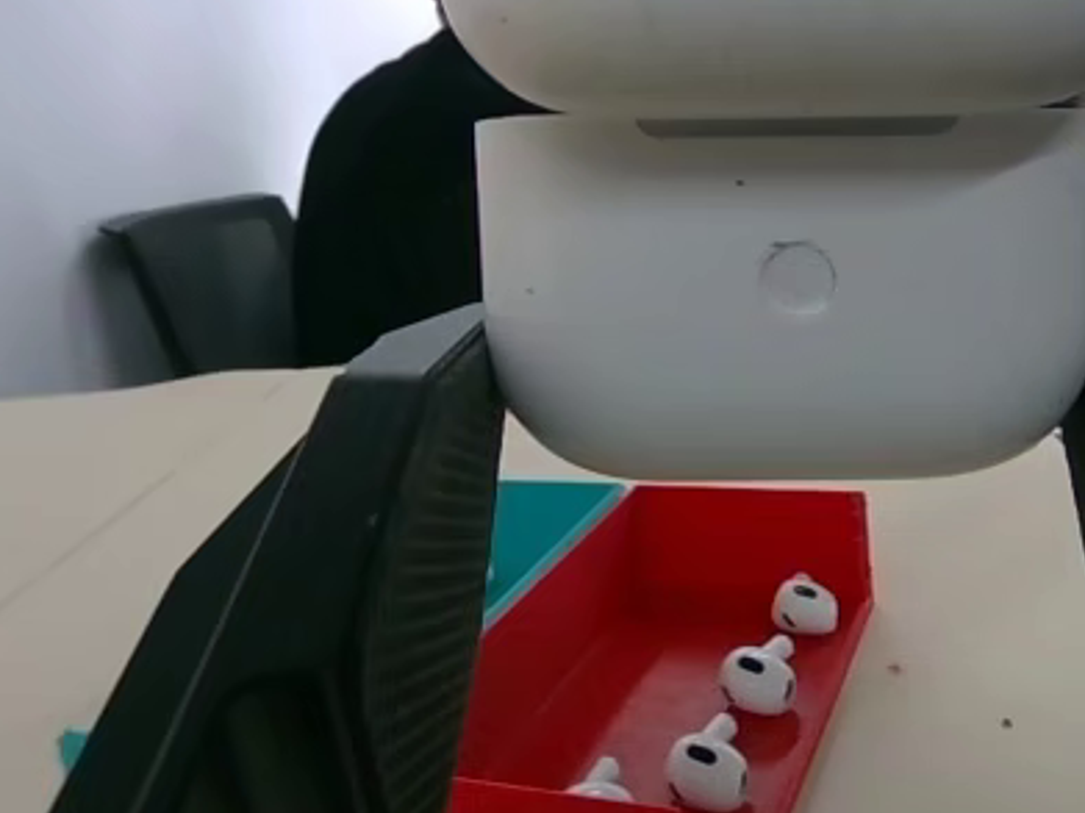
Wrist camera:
Operator: Camera distance of the earbud at (711, 775)?
Robot: 25.3 cm
Operator: How wide is the earbud at (711, 775), for grasping purposes?
Robot: 1.7 cm
